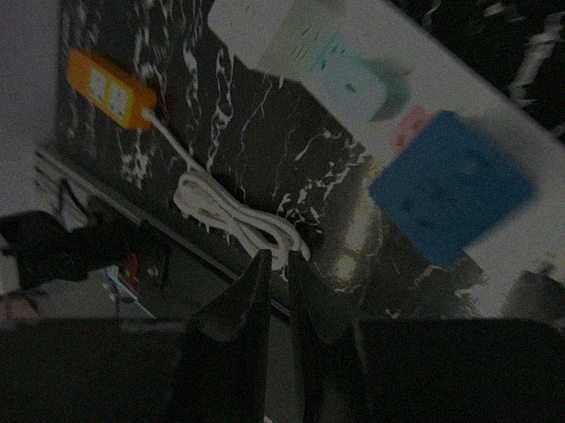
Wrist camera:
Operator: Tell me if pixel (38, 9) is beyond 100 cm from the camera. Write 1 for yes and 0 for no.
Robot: 0
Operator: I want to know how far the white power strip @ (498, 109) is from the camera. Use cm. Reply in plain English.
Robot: It's roughly 21.0 cm from the lens.
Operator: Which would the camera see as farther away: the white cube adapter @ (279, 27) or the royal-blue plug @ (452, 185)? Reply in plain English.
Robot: The white cube adapter is deeper.
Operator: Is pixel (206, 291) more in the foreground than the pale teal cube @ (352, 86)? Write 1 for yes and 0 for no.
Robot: 0
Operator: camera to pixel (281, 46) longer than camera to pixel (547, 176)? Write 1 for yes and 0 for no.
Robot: 1
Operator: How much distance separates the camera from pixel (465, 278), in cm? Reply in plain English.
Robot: Roughly 25.9 cm.
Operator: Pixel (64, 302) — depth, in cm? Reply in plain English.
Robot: I'd say 68.2 cm.
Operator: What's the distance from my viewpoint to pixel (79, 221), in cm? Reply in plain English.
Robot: 59.3 cm from the camera.
